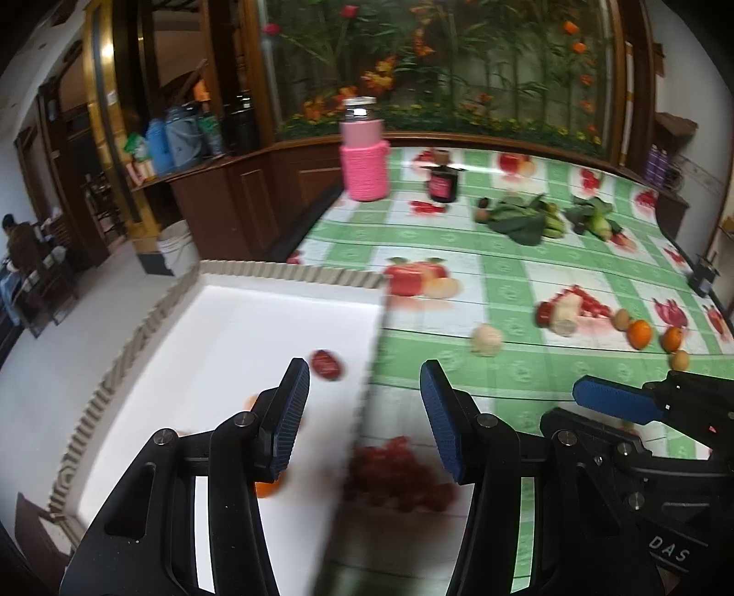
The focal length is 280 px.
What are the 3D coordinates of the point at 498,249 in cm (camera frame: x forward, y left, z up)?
(34.5, -18.1, 6.8)

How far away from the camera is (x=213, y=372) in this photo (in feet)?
0.719

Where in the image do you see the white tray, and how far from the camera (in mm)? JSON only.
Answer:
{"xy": [220, 321], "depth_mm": 265}

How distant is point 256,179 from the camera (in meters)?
1.279

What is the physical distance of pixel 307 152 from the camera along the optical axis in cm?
121.2

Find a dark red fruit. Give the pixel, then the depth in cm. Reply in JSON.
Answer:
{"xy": [327, 365], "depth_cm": 20.8}

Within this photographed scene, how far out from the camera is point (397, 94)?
1.042 metres

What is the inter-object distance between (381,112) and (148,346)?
1315mm

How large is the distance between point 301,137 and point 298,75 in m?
0.338

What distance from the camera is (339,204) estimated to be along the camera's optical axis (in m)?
0.487

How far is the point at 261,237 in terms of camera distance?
148.7 cm

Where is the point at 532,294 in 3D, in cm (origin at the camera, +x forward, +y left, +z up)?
(27.8, -19.0, 0.6)

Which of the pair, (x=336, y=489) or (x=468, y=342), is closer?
(x=336, y=489)

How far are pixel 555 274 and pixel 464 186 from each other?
11.98 inches

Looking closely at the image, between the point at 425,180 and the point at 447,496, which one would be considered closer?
the point at 447,496

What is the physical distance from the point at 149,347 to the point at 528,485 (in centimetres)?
34.7

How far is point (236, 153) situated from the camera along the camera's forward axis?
1188mm

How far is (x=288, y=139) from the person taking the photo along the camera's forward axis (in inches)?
47.92

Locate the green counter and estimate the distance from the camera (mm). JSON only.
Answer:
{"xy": [528, 275], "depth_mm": 301}

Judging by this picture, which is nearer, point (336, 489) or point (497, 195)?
point (336, 489)
